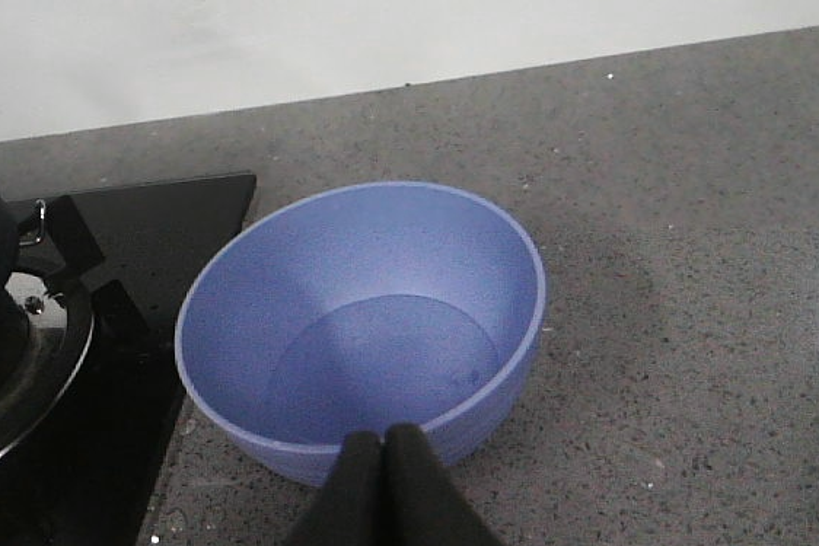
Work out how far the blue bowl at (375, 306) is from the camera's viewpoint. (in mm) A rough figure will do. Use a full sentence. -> The distance between the lens and the blue bowl at (375, 306) is 351 mm.
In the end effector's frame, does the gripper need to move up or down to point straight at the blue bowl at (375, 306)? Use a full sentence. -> In the gripper's frame, the vertical direction toward the blue bowl at (375, 306) is down.
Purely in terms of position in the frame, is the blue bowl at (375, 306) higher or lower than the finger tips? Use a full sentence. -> In the frame, the blue bowl at (375, 306) appears higher than the finger tips.
